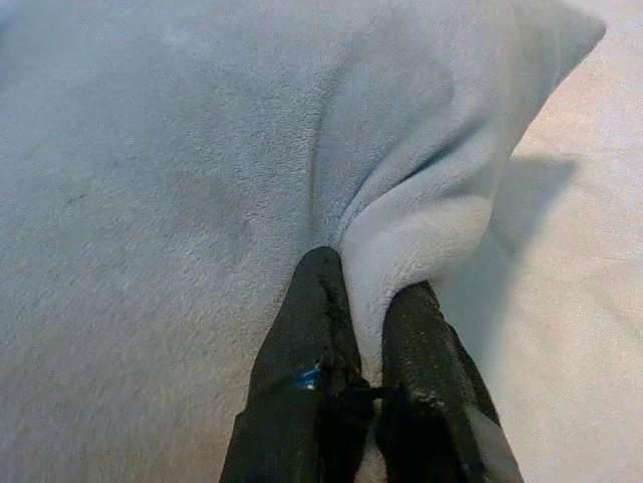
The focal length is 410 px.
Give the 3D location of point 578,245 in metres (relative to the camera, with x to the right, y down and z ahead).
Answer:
(0.168, 0.004, 0.265)

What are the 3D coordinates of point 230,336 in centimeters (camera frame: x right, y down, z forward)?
(-1.9, 2.0, 8.5)

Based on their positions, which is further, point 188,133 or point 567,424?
point 567,424

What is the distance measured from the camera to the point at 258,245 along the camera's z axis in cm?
9.8

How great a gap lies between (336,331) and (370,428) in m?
0.02

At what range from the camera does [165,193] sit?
0.10 m

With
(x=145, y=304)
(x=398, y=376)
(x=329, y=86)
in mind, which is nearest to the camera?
(x=398, y=376)

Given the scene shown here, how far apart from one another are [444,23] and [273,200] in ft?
0.25

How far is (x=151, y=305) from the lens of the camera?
0.09 metres

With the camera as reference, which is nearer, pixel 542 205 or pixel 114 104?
pixel 114 104

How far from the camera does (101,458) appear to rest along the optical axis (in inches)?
2.86

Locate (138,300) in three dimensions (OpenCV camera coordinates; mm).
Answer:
(-39, 13, 88)

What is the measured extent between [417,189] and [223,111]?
0.05 meters

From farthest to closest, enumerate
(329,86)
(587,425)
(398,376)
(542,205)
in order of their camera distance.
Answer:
(542,205), (587,425), (329,86), (398,376)

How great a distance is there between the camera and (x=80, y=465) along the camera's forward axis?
0.07 meters

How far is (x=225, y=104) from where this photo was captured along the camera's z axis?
10.7 cm

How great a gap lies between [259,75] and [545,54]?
126mm

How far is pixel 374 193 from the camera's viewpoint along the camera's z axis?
10.2cm

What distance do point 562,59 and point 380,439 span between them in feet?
0.67

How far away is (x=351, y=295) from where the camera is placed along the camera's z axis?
0.247 feet

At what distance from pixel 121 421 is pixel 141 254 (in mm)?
34

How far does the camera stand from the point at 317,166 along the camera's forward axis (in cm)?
10.6

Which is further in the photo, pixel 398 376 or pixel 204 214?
pixel 204 214
